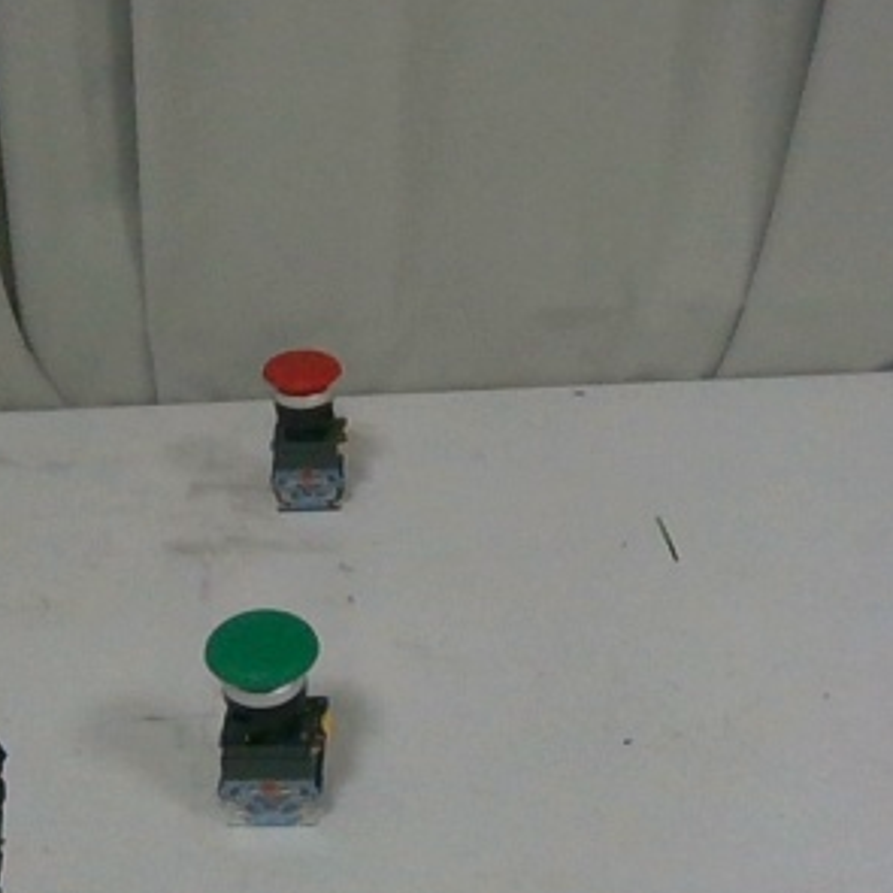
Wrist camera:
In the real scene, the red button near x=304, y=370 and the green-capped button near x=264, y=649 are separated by 214 millimetres, point to point.
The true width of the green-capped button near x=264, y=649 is 36 millimetres.
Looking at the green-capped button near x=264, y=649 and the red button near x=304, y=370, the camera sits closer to the green-capped button.
